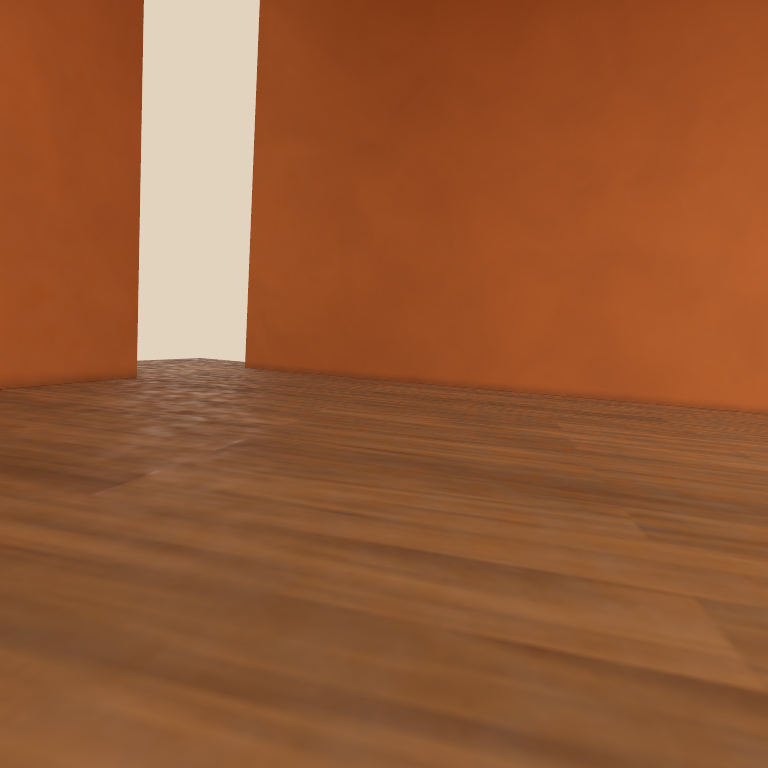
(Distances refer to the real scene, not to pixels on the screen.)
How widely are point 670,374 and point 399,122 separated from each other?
1652mm

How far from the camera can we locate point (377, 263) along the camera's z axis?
7.511 feet

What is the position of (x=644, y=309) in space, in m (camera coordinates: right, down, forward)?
(1.113, -0.318, 2.042)

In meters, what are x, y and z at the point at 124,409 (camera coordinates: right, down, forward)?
(-0.600, 0.059, 1.105)

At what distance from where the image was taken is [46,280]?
1364 millimetres

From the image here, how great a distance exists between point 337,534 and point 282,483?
178 mm

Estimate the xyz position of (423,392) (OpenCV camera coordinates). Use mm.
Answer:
(158, 34, 1905)

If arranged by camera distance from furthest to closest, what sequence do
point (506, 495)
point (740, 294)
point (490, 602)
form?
point (740, 294) > point (506, 495) > point (490, 602)

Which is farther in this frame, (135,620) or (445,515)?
(445,515)

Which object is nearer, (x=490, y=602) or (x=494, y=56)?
(x=490, y=602)

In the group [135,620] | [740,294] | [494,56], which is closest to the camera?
[135,620]

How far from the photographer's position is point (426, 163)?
220.1cm

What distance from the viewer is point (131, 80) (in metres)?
1.599

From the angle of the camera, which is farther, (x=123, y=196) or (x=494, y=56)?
(x=494, y=56)

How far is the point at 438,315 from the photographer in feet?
7.358

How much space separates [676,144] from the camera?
1967mm

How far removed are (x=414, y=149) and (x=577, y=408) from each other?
1386mm

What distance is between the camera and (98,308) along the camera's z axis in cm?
154.9

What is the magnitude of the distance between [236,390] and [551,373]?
136.7 cm

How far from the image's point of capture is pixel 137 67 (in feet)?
5.311

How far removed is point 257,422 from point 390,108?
181.8cm

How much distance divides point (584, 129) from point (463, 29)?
70.4cm

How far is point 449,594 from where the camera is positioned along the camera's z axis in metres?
0.391
